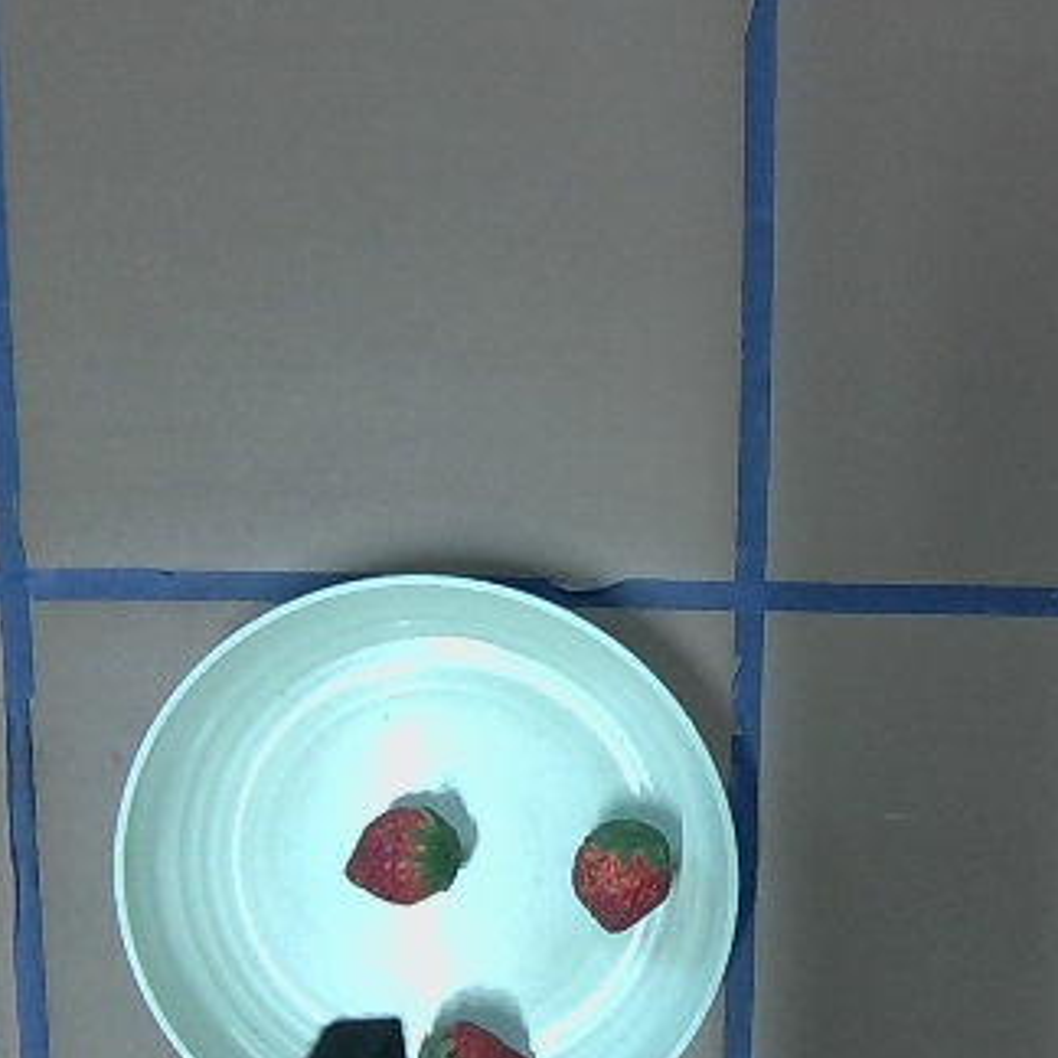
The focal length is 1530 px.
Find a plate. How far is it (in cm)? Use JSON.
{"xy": [243, 866], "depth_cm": 50.0}
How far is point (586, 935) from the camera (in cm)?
50.8
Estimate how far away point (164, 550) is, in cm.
49.2
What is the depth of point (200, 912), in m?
0.499
